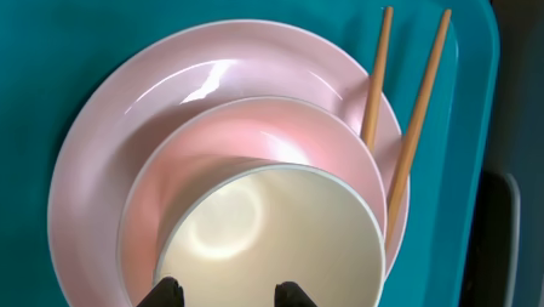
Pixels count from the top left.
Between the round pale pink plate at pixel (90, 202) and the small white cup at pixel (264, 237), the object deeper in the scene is the small white cup.
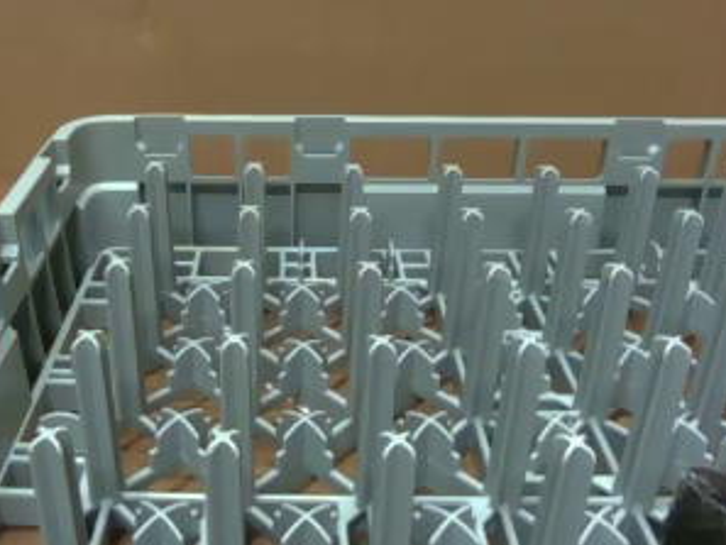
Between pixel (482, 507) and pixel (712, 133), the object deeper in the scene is pixel (712, 133).
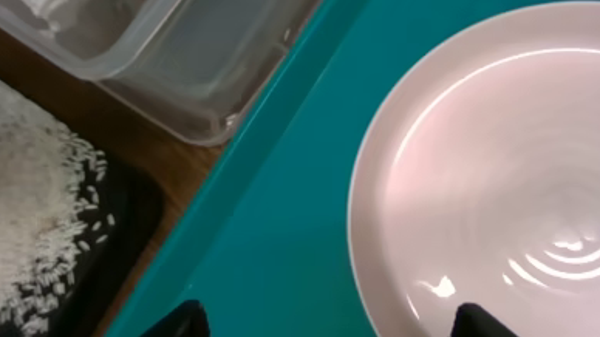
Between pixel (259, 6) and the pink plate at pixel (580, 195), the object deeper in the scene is pixel (259, 6).
